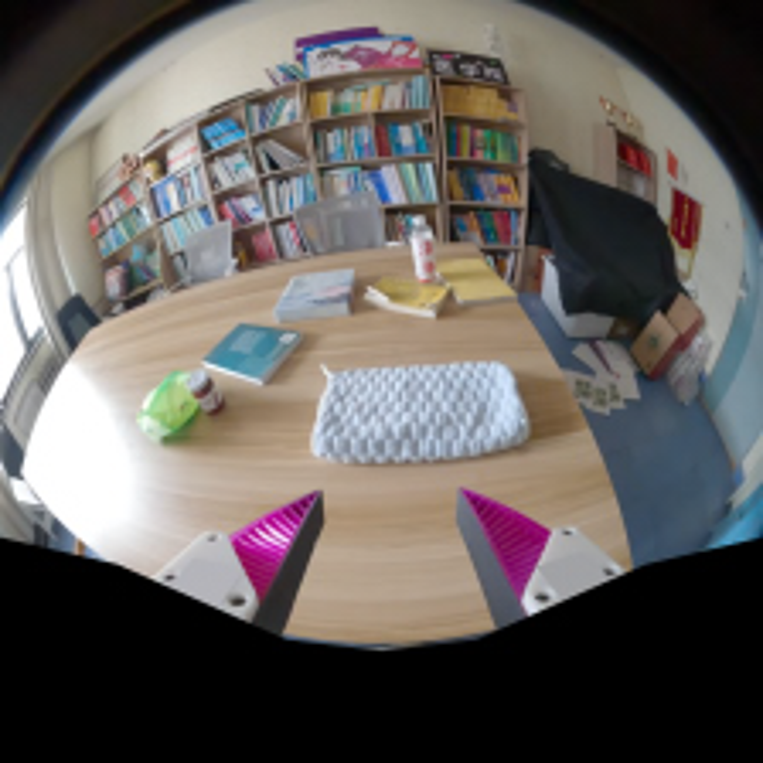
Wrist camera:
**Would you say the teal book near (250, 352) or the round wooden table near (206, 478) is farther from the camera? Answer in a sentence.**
Of the teal book near (250, 352) and the round wooden table near (206, 478), the camera is farther from the teal book.

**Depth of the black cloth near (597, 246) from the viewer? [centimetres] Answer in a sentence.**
The black cloth near (597, 246) is at a depth of 136.5 cm.

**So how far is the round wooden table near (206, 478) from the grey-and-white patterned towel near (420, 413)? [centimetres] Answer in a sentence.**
The Euclidean distance from the round wooden table near (206, 478) to the grey-and-white patterned towel near (420, 413) measures 41.4 cm.

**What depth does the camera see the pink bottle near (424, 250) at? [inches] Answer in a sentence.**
Looking through the camera, the pink bottle near (424, 250) is about 29.8 in away.

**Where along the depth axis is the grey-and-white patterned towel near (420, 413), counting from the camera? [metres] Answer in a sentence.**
The distance from the camera to the grey-and-white patterned towel near (420, 413) is 0.481 m.

